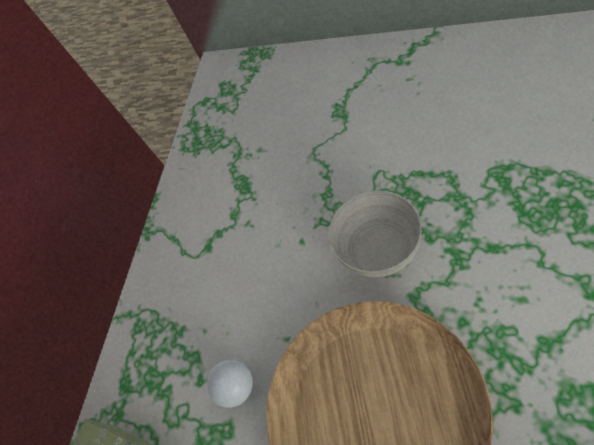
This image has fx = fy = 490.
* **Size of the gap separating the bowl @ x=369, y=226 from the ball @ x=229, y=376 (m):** 0.125 m
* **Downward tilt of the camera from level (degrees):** 57 deg
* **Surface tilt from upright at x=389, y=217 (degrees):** 36 deg
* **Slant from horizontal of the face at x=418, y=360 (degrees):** 0 deg
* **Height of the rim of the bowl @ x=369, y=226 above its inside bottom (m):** 0.040 m
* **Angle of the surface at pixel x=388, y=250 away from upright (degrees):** 90 deg
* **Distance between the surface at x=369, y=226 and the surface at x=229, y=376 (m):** 0.194 m
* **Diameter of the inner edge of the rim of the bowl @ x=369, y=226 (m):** 0.081 m
